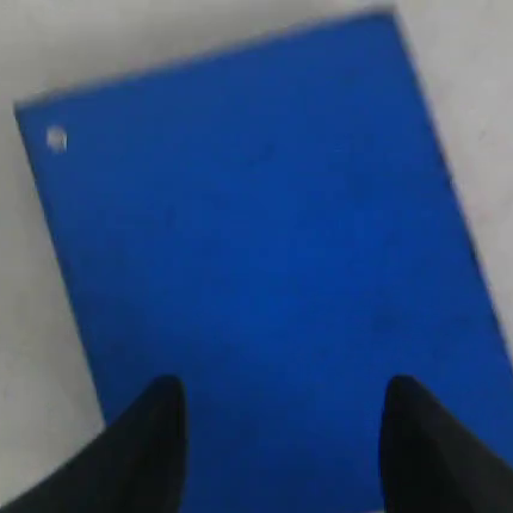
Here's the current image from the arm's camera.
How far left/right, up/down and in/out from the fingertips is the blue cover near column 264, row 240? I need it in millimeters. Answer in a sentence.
The TCP reaches the blue cover after a tool-frame translation of 6 mm to the left, 9 mm up and 91 mm forward.
